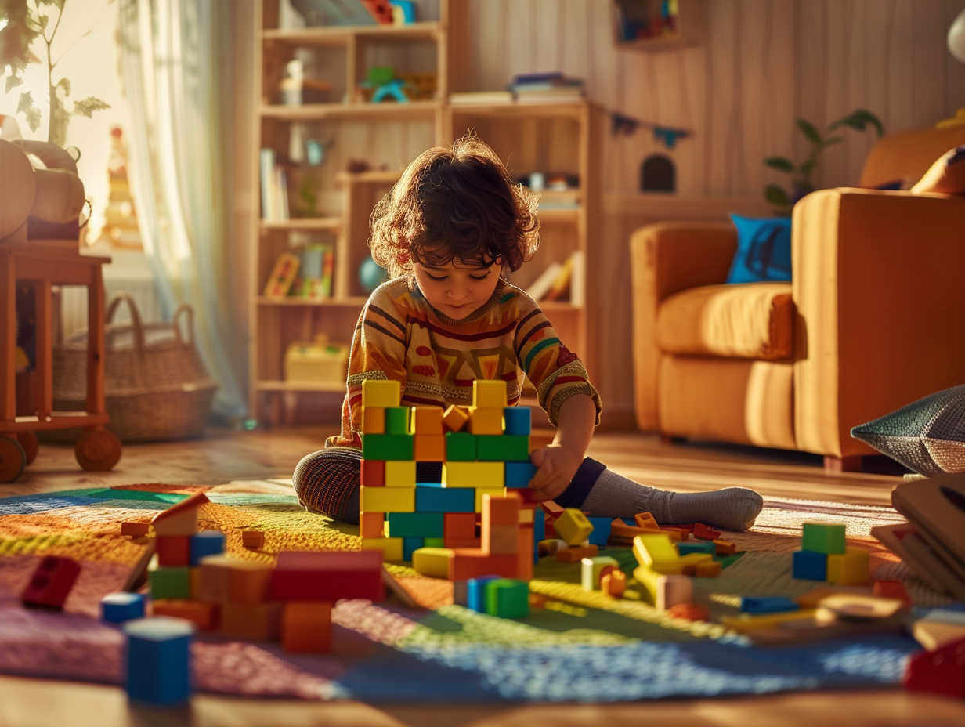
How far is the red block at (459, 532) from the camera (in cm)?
110.1
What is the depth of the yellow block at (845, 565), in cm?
105.2
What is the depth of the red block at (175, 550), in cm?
87.7
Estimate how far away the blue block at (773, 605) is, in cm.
89.7
